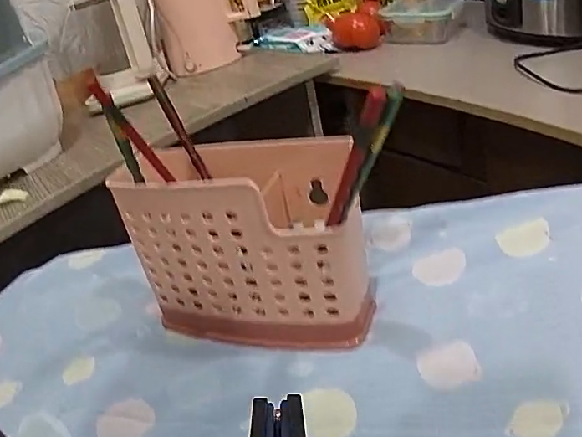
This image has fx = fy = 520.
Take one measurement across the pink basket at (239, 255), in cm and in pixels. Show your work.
True span ≈ 16.0 cm
Opposite edges: (233, 143), (247, 343)
Span in the image = √((247 − 233)² + (343 − 143)²) = 200 px
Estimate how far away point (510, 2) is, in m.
0.765
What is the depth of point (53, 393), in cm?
42.2
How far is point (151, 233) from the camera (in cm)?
39.5
